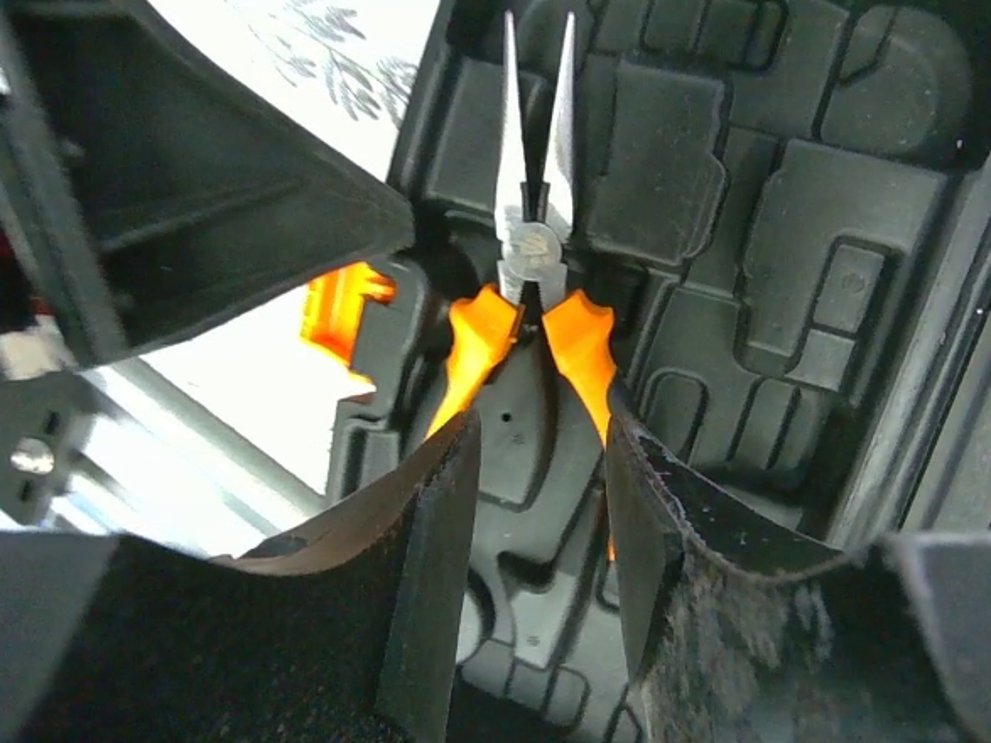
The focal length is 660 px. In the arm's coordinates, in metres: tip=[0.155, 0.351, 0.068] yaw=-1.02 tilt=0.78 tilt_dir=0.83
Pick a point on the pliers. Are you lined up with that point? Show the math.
Pliers: pixel (532, 223)
Going straight down, the gripper lands at: (575, 397)
Error right in the picture ≈ -0.010 m
Error up in the picture ≈ 0.046 m
Picture right, in the arm's axes = (cos(yaw), sin(yaw)) = (cos(-1.02), sin(-1.02)) = (0.523, -0.852)
Picture up, in the arm's axes = (-sin(yaw), cos(yaw)) = (0.852, 0.523)
Move = error right × picture right + error up × picture up = -0.010 × (0.523, -0.852) + 0.046 × (0.852, 0.523) = (0.034, 0.033) m
Goal = tip + move = (0.155, 0.351) + (0.034, 0.033) = (0.189, 0.384) m
Length of the move = √(0.034² + 0.033²) = 0.047 m
Lined up (within 0.02 m)? 0.047 ≥ 0.02, so no
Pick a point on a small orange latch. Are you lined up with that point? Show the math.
Small orange latch: pixel (338, 296)
Going straight down, the gripper lands at: (575, 397)
Error right in the picture ≈ -0.088 m
Error up in the picture ≈ 0.026 m
Picture right, in the arm's axes = (cos(yaw), sin(yaw)) = (cos(-1.02), sin(-1.02)) = (0.523, -0.852)
Picture up, in the arm's axes = (-sin(yaw), cos(yaw)) = (0.852, 0.523)
Move = error right × picture right + error up × picture up = -0.088 × (0.523, -0.852) + 0.026 × (0.852, 0.523) = (-0.024, 0.089) m
Goal = tip + move = (0.155, 0.351) + (-0.024, 0.089) = (0.131, 0.440) m
Length of the move = √((-0.024)² + 0.089²) = 0.092 m
Lined up (within 0.02 m)? 0.092 ≥ 0.02, so no
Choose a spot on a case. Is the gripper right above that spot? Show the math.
Case: pixel (826, 189)
Going straight down, the gripper lands at: (575, 397)
Error right in the picture ≈ 0.063 m
Error up in the picture ≈ 0.054 m
Picture right, in the arm's axes = (cos(yaw), sin(yaw)) = (cos(-1.02), sin(-1.02)) = (0.523, -0.852)
Picture up, in the arm's axes = (-sin(yaw), cos(yaw)) = (0.852, 0.523)
Move = error right × picture right + error up × picture up = 0.063 × (0.523, -0.852) + 0.054 × (0.852, 0.523) = (0.079, -0.025) m
Goal = tip + move = (0.155, 0.351) + (0.079, -0.025) = (0.234, 0.326) m
Length of the move = √(0.079² + (-0.025)²) = 0.083 m
Lined up (within 0.02 m)? 0.083 ≥ 0.02, so no
